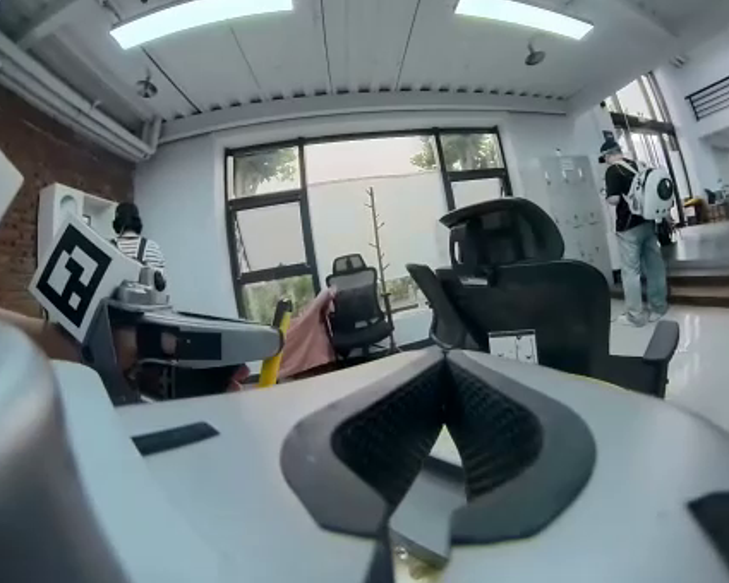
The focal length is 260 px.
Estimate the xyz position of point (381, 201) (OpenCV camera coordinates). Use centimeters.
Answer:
(17.5, -106.6, 299.6)

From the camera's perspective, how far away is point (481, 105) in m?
2.395

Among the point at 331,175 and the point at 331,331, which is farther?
the point at 331,175

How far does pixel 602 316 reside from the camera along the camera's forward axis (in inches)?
13.91

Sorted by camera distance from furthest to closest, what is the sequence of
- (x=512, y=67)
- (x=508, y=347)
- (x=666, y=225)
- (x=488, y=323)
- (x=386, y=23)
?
(x=666, y=225)
(x=512, y=67)
(x=386, y=23)
(x=488, y=323)
(x=508, y=347)

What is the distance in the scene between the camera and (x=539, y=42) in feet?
4.449

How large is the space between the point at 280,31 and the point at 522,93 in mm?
2981

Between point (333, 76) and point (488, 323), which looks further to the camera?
point (333, 76)

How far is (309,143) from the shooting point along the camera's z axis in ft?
9.494

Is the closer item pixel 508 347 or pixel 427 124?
pixel 508 347

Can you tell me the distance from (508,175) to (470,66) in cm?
156.0

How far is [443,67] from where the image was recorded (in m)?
1.951

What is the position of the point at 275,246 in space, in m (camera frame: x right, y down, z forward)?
(-1.058, -0.500, 3.093)

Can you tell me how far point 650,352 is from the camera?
45.9cm

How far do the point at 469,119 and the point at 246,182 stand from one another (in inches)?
114.97

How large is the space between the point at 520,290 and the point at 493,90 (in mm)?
3296

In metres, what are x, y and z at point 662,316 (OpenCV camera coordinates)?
(2.744, 0.450, 1.488)

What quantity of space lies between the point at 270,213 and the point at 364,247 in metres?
1.197

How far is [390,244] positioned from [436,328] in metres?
1.512

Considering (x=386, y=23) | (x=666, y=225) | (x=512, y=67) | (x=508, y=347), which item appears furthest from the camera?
(x=666, y=225)

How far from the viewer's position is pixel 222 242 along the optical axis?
115.01 inches

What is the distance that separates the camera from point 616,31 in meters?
0.870

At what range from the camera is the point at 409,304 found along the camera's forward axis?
123.59 inches
